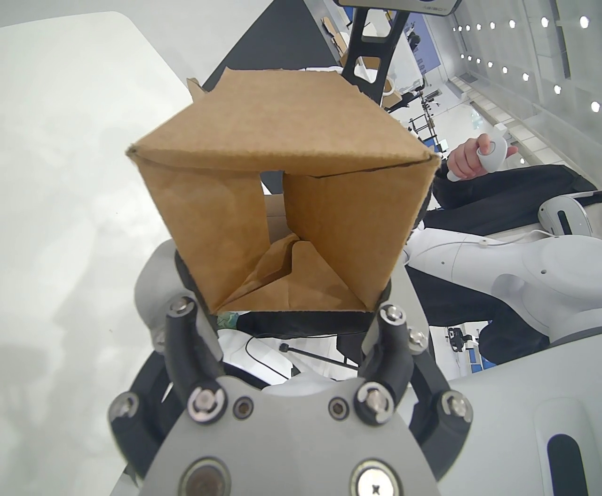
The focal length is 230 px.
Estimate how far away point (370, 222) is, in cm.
8.1
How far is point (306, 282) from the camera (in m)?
0.111
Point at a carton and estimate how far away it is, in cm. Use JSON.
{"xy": [341, 167], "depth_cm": 6.2}
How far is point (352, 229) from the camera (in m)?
0.090
